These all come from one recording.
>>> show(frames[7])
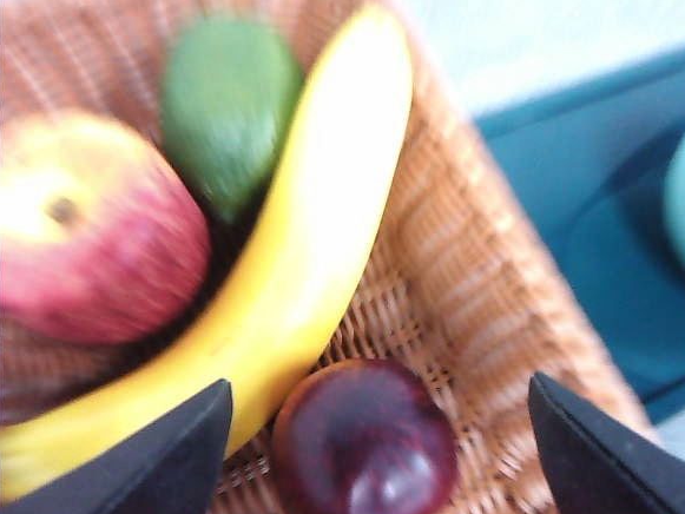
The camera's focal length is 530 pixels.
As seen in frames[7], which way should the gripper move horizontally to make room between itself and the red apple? right
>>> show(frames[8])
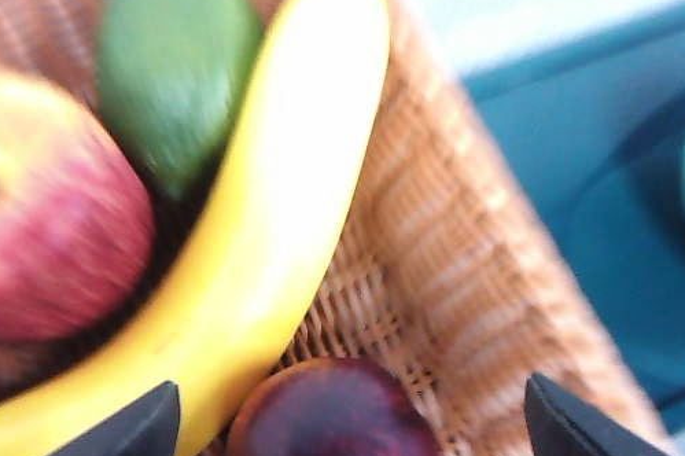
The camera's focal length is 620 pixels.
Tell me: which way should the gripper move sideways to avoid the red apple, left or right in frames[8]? right
